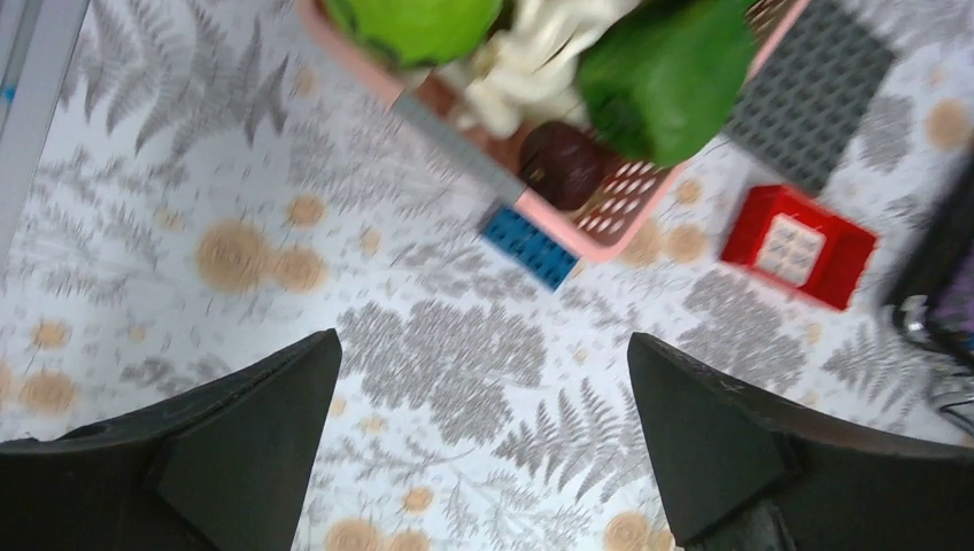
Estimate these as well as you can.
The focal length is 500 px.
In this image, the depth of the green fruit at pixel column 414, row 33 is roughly 20.6 centimeters.
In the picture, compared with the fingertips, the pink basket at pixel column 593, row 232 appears higher.
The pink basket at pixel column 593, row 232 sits 16.6 centimeters from the gripper's fingertips.
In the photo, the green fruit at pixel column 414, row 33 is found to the left of the gripper.
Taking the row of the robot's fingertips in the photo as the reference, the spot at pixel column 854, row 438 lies below it.
